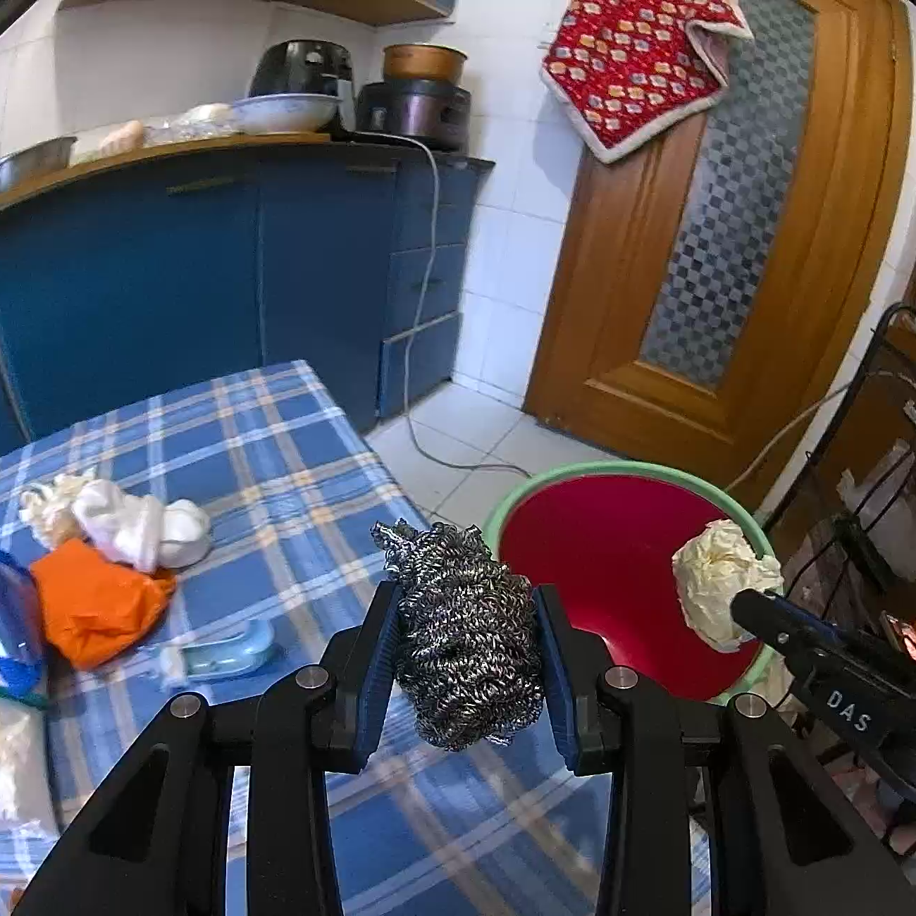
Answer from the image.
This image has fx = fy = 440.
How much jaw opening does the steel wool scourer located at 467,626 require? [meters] about 0.034 meters
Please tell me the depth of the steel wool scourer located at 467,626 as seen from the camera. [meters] about 0.094 meters
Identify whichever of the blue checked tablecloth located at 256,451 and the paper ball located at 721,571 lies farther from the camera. the blue checked tablecloth
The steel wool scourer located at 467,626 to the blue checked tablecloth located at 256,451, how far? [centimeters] about 26.5 centimeters
